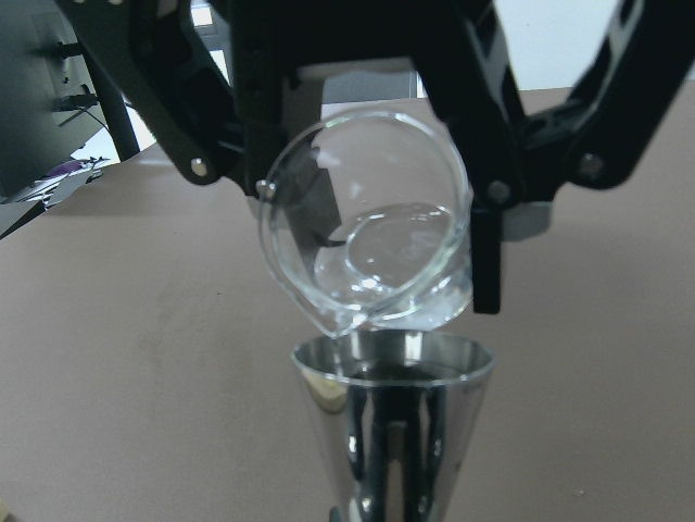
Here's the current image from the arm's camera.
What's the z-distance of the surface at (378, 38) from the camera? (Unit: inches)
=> 3.9
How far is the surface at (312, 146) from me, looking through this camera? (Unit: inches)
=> 5.2
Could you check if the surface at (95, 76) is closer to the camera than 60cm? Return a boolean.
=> false
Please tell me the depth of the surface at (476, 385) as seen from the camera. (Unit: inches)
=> 4.2
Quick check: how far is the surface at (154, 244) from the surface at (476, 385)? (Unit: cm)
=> 54.1
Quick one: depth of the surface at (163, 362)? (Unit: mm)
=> 391
